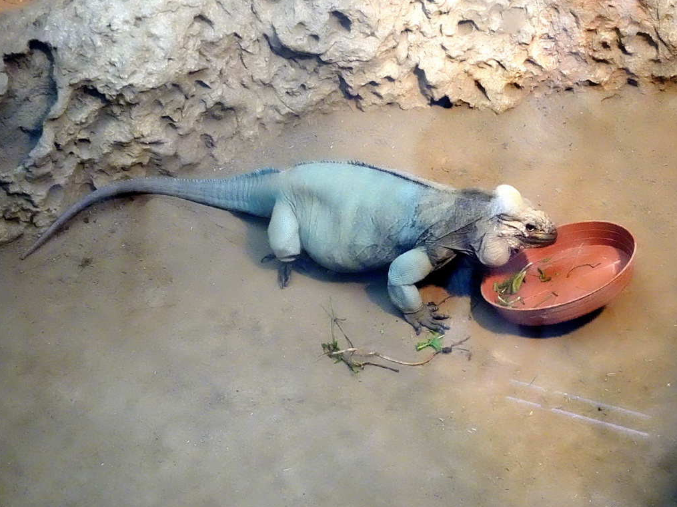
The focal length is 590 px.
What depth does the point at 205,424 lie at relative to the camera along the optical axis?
149 inches

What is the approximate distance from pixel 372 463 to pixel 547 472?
3.17 feet

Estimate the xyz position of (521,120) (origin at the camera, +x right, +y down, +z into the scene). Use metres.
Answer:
(1.71, -1.25, 5.50)

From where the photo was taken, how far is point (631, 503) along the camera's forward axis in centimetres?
296

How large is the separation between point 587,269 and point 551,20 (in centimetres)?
253

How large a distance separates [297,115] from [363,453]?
3454mm

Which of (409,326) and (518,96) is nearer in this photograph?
(409,326)

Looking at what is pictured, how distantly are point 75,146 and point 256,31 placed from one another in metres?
1.91

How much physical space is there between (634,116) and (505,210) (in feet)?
6.74

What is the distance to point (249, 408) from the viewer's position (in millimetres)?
3870

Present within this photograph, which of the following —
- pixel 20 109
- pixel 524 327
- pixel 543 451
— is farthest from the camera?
pixel 20 109

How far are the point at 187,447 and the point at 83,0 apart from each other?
3.58 meters

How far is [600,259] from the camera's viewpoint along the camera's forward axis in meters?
4.22

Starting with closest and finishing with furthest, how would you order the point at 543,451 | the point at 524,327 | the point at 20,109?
the point at 543,451 → the point at 524,327 → the point at 20,109

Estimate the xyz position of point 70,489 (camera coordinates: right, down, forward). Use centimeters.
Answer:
(-160, 141, 351)

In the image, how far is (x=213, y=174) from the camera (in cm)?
571

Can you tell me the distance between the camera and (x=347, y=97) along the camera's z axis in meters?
5.75

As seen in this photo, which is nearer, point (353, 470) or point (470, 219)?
point (353, 470)

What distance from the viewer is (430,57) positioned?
18.0 ft

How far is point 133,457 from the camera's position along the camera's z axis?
364 cm

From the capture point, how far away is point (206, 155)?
573 centimetres

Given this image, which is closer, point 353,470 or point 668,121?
point 353,470

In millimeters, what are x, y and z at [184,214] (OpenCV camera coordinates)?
(-1424, -358, 5437)
